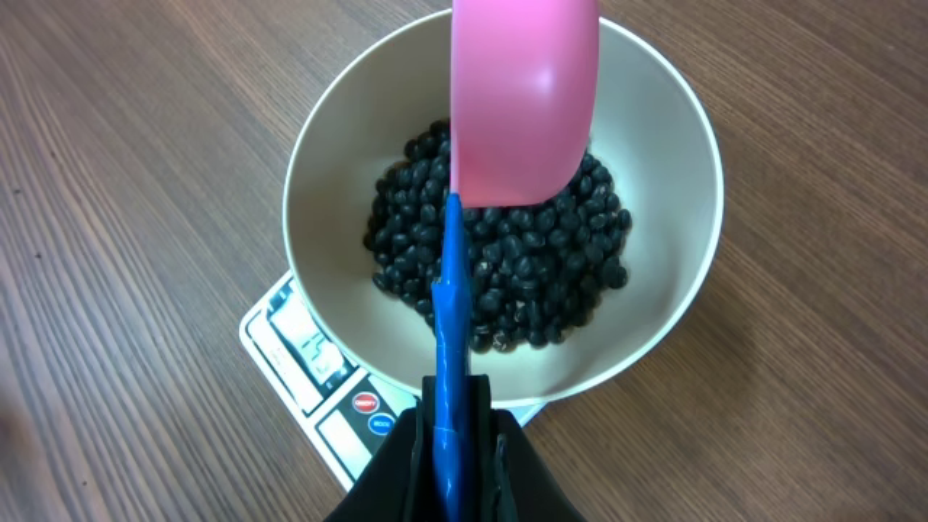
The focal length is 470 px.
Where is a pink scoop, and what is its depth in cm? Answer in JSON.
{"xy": [524, 41], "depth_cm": 10.9}
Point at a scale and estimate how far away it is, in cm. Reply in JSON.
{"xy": [342, 403], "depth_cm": 25.2}
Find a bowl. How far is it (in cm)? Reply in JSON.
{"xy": [384, 99], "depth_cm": 22.3}
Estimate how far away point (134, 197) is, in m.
0.335
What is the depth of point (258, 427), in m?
0.275
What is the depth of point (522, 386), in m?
0.177
